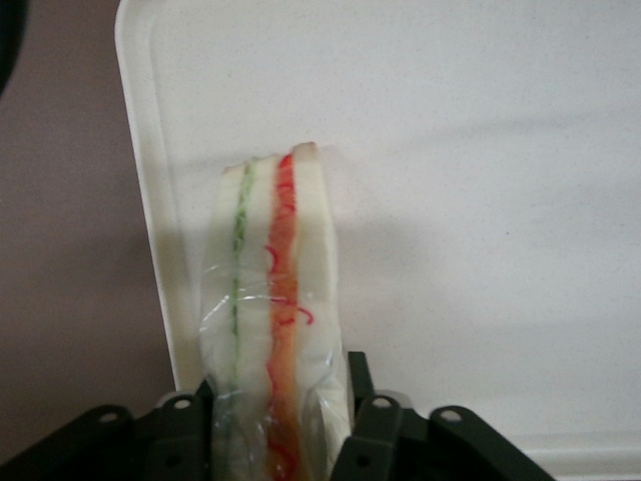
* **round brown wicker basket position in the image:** round brown wicker basket not visible
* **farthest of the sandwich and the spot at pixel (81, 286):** the spot at pixel (81, 286)
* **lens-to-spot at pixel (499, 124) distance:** 18.2 cm
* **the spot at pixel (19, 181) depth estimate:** 20.6 cm
